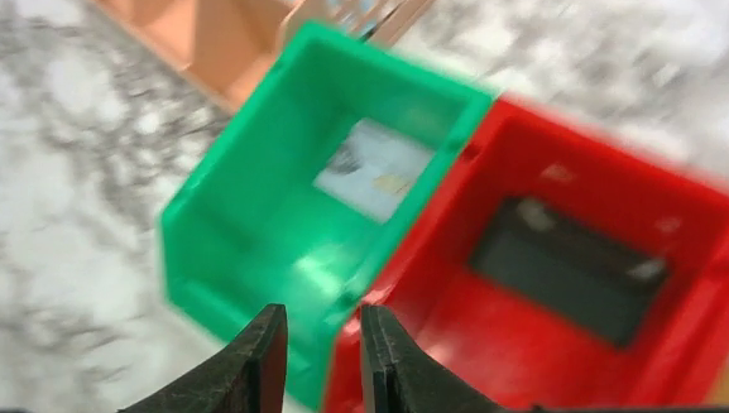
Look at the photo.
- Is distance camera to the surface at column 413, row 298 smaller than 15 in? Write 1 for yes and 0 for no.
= 1
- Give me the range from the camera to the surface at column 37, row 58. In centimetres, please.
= 48.9
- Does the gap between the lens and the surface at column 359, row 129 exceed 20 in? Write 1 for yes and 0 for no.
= 0
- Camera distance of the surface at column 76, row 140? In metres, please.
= 0.436
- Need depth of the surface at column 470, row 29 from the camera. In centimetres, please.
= 38.6
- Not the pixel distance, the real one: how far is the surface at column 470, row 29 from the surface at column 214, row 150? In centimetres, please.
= 20.0
